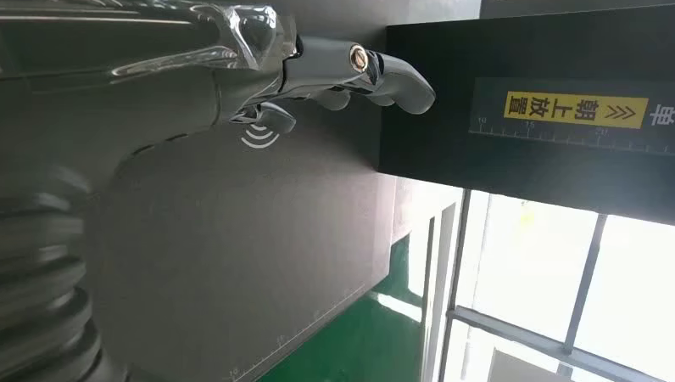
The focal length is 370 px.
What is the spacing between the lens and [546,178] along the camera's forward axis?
1.033ft

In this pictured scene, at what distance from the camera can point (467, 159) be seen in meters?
0.349

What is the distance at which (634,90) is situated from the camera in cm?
26.5

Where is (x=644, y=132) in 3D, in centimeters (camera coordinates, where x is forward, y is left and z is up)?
(26.8, -22.9, 4.3)

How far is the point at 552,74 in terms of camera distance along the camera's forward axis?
0.292 metres

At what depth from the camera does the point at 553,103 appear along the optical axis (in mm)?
297

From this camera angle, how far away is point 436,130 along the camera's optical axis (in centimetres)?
36.0

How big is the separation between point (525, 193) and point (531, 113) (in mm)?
71

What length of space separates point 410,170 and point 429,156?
2.7 cm

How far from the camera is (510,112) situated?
0.317m

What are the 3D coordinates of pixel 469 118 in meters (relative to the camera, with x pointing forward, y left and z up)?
(0.339, -0.122, 0.067)

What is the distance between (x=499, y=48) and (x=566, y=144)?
98 millimetres

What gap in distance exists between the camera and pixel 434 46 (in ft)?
1.119

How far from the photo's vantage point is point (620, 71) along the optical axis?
0.268m

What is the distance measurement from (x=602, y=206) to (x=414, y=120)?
7.08 inches

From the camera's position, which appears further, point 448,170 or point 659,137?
point 448,170

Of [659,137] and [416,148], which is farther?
[416,148]

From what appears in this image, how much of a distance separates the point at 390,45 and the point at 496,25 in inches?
3.98

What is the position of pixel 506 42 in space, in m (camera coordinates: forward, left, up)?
(0.305, -0.142, 0.125)

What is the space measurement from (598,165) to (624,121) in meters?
0.037
